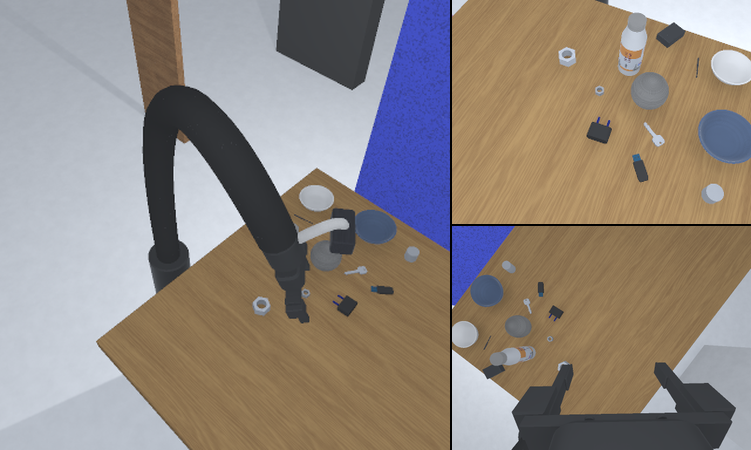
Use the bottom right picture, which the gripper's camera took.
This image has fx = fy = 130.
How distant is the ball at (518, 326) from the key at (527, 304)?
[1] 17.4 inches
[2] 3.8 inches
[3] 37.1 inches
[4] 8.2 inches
2
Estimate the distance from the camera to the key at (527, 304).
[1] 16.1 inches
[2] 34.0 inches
1
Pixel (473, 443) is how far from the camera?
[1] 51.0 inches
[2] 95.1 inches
1
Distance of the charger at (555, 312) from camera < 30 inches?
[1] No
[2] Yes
2
